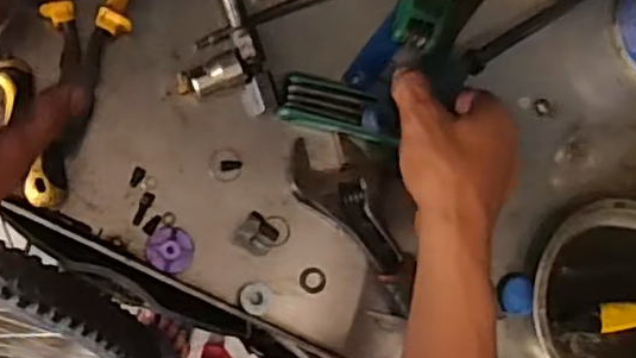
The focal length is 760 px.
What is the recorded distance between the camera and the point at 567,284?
0.626m

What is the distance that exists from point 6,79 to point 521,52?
1.350 feet

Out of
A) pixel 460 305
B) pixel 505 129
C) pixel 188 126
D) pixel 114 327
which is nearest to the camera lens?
pixel 460 305

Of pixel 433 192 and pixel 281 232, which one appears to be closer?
pixel 433 192

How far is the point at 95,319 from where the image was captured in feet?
2.640

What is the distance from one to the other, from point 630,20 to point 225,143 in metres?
0.335

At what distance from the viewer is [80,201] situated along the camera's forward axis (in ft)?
1.780

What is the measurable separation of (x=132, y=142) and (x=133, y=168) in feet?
0.064

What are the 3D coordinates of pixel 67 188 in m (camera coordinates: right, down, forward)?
(-0.180, 0.007, 0.534)

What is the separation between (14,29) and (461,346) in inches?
14.43

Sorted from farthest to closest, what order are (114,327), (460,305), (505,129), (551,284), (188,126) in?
(114,327) > (551,284) > (188,126) > (505,129) > (460,305)

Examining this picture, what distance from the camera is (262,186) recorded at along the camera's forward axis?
569mm

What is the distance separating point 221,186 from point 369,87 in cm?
13.7

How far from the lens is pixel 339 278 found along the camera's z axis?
57.7cm

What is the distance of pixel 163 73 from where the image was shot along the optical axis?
562 mm

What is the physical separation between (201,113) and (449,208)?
0.669 ft

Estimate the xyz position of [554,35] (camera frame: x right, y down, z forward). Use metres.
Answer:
(0.194, -0.118, 0.660)

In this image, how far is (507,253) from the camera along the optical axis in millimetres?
608

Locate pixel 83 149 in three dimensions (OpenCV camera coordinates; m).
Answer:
(-0.172, -0.022, 0.551)

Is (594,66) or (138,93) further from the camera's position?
(594,66)

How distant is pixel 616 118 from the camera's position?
0.655 metres

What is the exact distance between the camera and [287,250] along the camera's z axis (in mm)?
571
